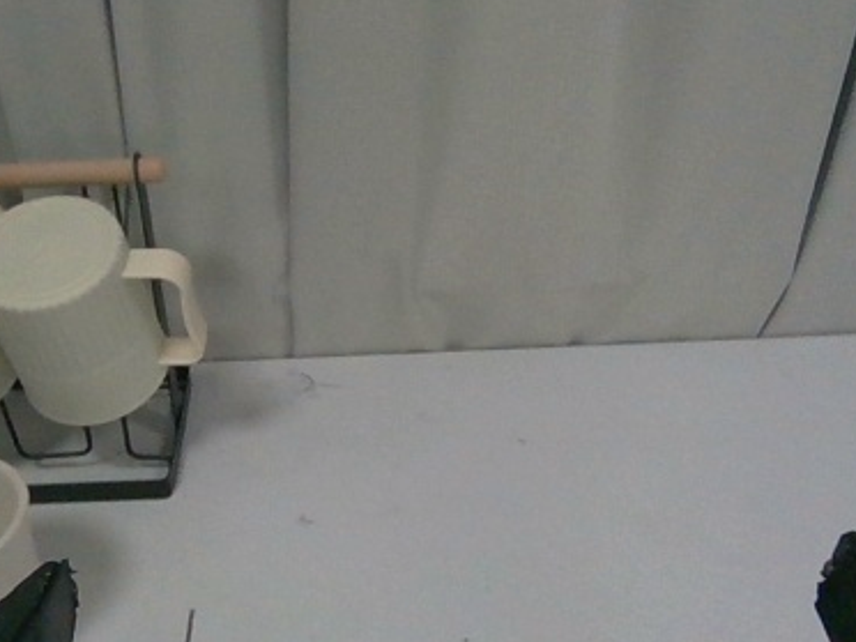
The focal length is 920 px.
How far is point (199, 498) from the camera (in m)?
0.522
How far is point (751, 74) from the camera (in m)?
0.544
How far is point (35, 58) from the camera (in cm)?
49.6
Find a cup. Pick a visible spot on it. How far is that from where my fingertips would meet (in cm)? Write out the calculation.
Where the fingertips would meet: at (408, 566), depth: about 10.0 cm
Cup: at (56, 279), depth: about 42.5 cm
Forward = object depth - fingertip depth = 42.5 - 10.0 = 32.5 cm
Right of the fingertips: about -13.8 cm
Down from the fingertips: about -6.0 cm
Total distance = sqrt(forward^2 + right^2 + down^2) = sqrt(32.5^2 + (-13.8)^2 + (-6.0)^2) = 35.8 cm
